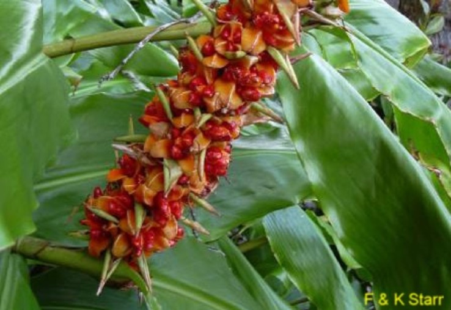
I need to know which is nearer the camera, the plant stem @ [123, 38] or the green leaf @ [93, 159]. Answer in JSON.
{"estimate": "plant stem"}
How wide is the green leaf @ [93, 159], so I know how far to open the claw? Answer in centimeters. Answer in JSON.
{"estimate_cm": 12.0}
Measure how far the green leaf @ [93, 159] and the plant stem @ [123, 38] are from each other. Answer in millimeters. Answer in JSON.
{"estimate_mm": 207}
